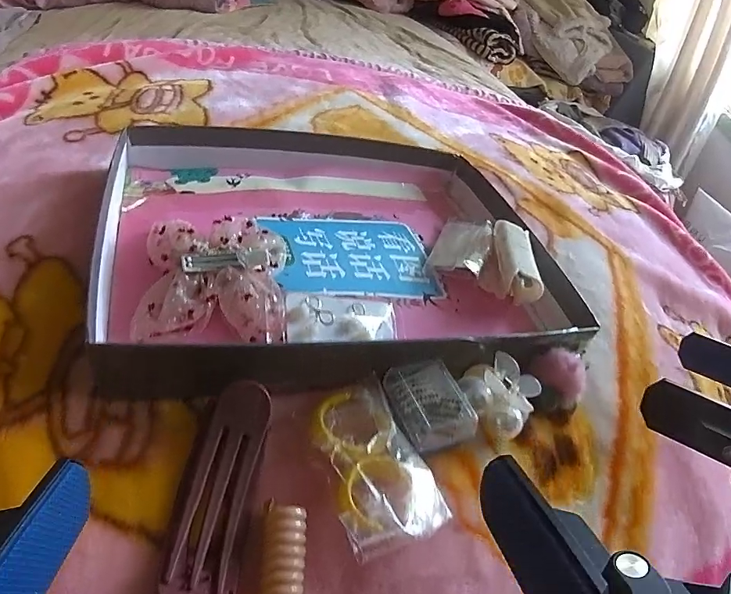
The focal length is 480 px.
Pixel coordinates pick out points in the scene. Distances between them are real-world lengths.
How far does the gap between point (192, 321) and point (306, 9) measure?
1269 mm

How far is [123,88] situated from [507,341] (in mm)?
496

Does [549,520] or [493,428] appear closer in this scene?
[549,520]

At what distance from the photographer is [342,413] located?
0.218m

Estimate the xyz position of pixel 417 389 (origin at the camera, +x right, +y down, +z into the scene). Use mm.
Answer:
(26, 44, 231)

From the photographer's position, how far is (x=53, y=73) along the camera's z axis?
44.0 centimetres

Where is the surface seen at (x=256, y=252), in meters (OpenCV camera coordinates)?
(-0.059, -0.025, 0.257)

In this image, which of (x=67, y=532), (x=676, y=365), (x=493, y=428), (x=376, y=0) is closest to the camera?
(x=67, y=532)

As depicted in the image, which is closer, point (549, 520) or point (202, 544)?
point (549, 520)

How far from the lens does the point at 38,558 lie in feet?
0.222

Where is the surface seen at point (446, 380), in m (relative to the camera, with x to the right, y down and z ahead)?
(0.041, 0.041, 0.238)

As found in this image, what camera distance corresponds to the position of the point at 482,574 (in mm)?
194

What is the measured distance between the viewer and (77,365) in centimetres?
20.4

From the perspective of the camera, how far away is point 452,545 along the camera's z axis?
0.200 m

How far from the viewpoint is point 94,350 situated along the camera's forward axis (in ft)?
0.574

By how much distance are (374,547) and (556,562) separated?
0.413 feet

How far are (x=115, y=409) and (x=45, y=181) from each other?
0.724 ft

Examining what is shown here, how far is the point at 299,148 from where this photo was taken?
15.29 inches

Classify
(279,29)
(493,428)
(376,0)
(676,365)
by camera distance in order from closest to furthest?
(493,428), (676,365), (279,29), (376,0)

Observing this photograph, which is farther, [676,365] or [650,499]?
[676,365]

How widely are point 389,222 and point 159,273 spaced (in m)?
0.184

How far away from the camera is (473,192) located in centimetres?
42.7

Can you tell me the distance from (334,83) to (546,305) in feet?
1.511
